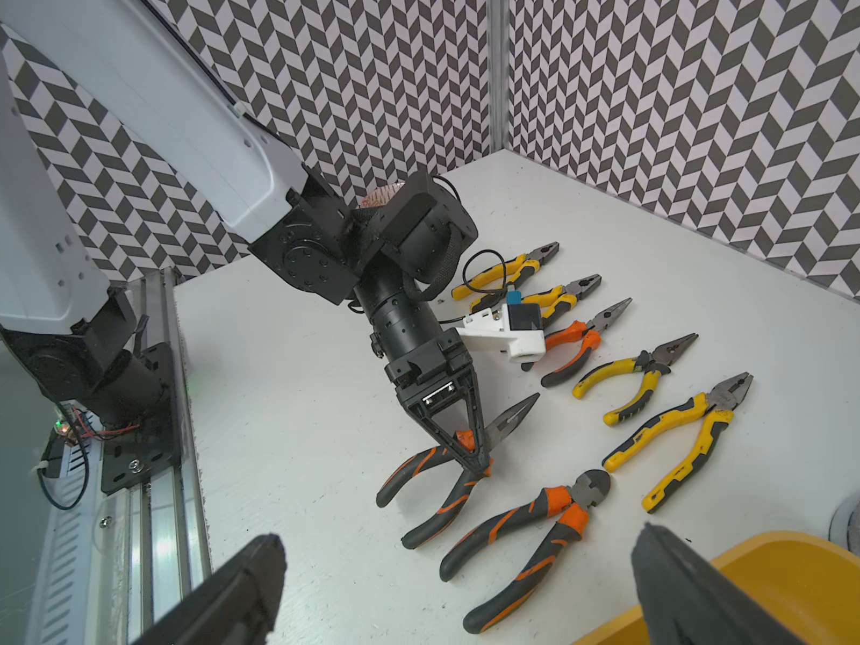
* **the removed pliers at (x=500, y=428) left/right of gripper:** right
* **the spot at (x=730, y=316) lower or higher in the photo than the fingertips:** higher
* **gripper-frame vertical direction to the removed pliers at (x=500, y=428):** down
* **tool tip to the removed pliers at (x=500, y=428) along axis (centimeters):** 19.4
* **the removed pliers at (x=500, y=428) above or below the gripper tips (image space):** above
